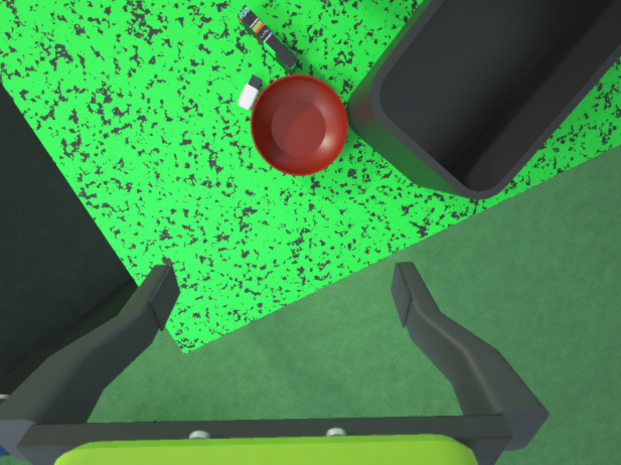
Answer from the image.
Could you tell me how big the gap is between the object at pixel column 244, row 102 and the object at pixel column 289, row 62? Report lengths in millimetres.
25
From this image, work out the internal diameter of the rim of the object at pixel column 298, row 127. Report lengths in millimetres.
100
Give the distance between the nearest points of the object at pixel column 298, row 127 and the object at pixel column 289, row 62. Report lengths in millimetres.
4
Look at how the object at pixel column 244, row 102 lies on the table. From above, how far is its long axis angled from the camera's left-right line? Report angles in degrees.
63
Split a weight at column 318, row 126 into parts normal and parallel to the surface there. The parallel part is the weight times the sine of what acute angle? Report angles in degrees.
0
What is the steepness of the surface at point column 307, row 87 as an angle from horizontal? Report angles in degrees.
47
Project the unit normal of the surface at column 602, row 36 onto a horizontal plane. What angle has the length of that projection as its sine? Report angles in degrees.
90
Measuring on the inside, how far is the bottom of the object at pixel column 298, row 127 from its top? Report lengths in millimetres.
22
